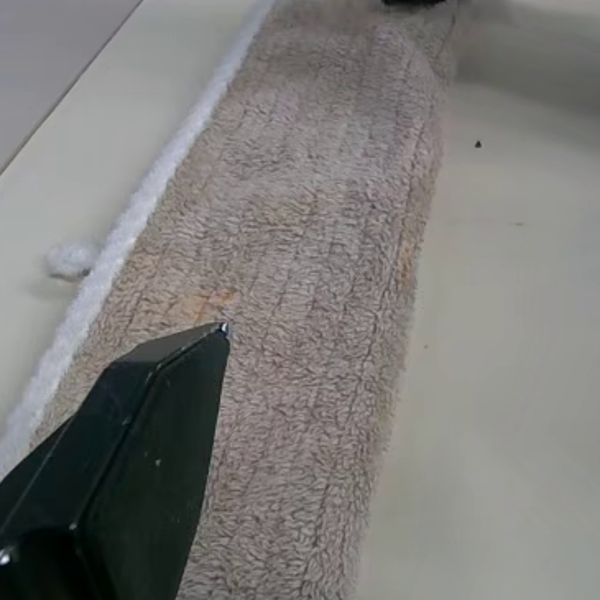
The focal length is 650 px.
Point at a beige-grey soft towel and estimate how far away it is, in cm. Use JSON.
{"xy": [283, 230], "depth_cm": 23.1}
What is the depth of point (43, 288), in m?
0.223
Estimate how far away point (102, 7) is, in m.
0.340
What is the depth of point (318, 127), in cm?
26.6
